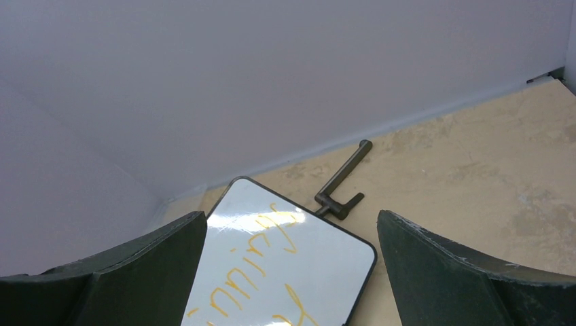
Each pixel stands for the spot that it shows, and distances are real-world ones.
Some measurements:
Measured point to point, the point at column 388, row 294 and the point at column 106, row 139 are 86 cm apart.
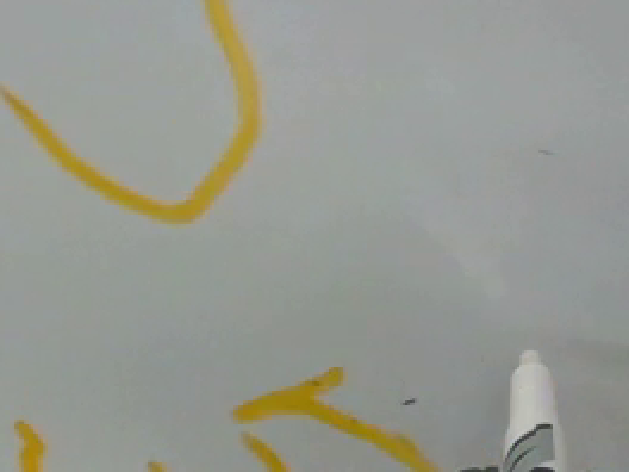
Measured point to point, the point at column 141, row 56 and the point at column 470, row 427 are 10 cm apart.
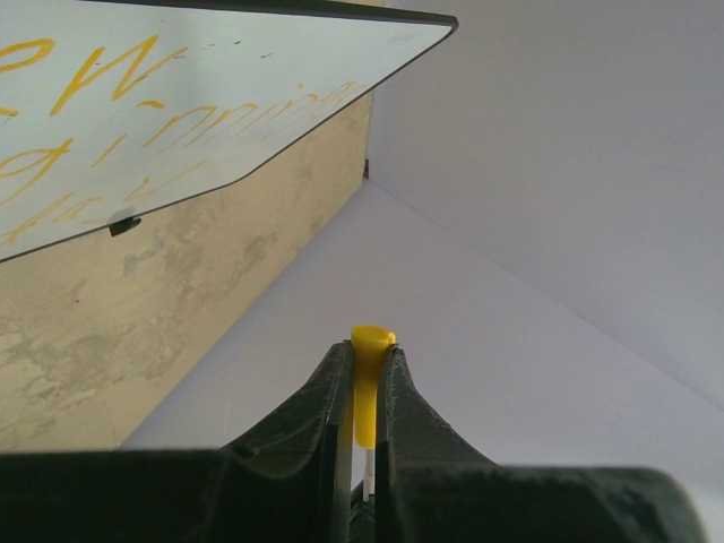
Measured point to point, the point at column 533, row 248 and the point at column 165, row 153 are 72 cm apart.
